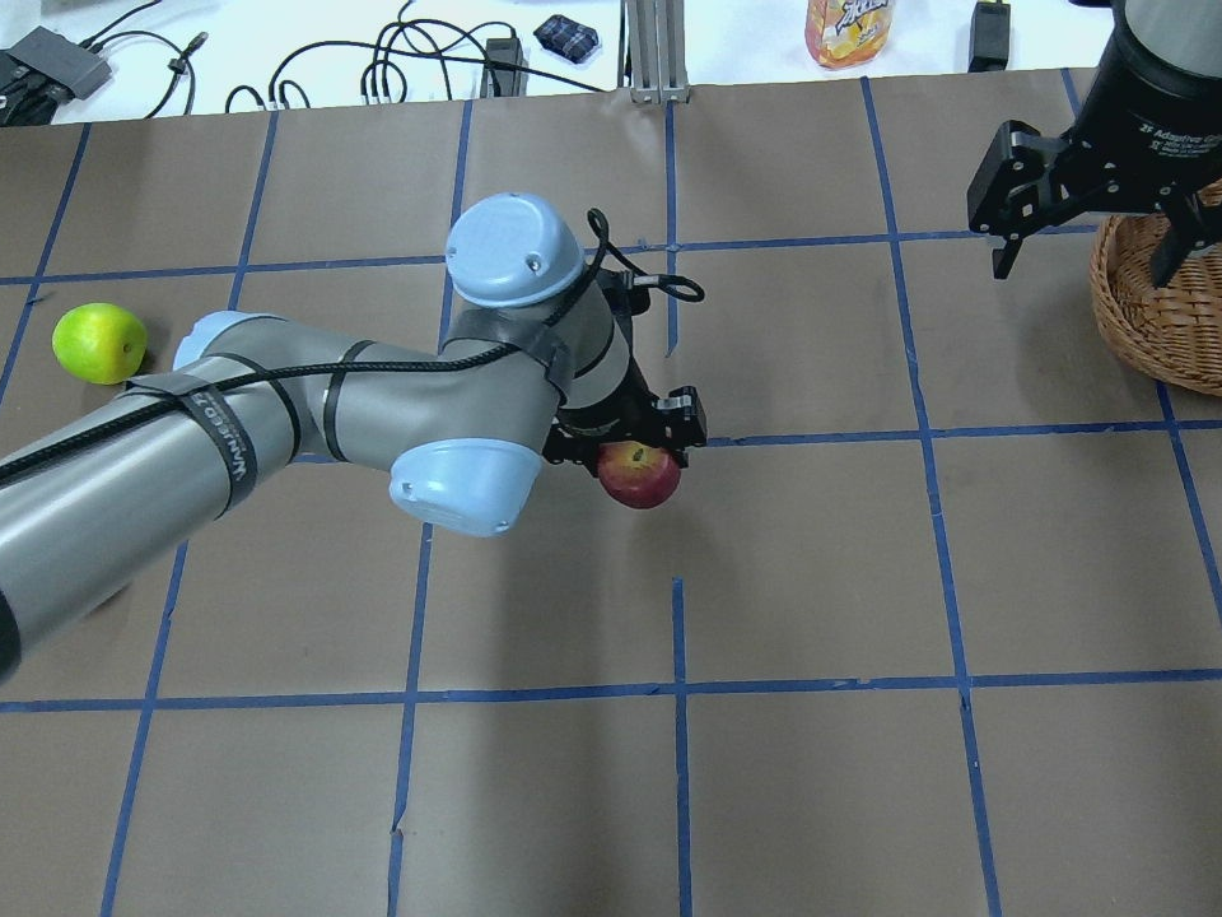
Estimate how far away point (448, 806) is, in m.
0.757
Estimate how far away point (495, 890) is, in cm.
72.5
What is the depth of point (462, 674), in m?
0.800
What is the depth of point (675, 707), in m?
0.776
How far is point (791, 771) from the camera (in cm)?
74.9
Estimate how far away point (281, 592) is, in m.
0.840
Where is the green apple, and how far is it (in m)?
(102, 343), 0.895 m
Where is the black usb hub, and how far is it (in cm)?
(26, 83), 122.8 cm
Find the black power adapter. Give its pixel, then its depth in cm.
(505, 68), 118.4 cm
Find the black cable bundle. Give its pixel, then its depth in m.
(493, 46), 1.213 m
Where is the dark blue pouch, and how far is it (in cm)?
(574, 41), 120.4 cm
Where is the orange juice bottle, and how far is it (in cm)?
(840, 35), 113.5 cm
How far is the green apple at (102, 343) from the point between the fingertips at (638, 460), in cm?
56.2
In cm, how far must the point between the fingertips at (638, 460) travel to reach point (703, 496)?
9.4
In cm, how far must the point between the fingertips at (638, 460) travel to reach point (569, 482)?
10.1
